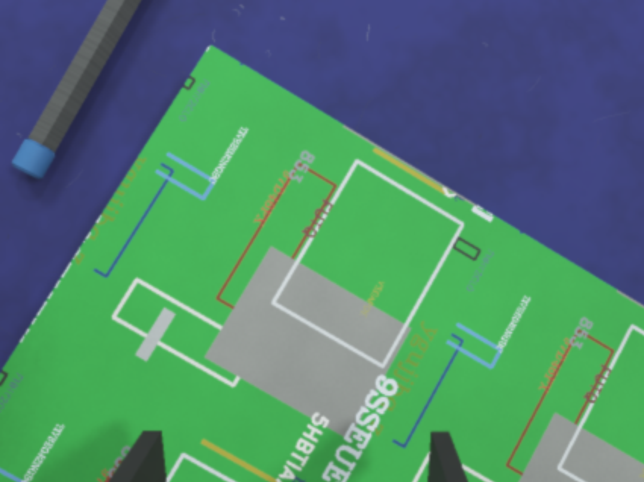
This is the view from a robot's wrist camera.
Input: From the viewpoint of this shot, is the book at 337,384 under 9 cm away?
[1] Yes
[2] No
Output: 2
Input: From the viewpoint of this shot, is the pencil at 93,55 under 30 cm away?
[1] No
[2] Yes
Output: 2
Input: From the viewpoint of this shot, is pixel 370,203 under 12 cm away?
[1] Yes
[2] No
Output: 2
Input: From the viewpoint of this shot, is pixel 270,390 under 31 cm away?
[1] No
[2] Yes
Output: 2
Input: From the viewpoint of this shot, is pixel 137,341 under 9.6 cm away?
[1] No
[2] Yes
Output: 1
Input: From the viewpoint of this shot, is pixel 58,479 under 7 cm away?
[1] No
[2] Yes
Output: 1
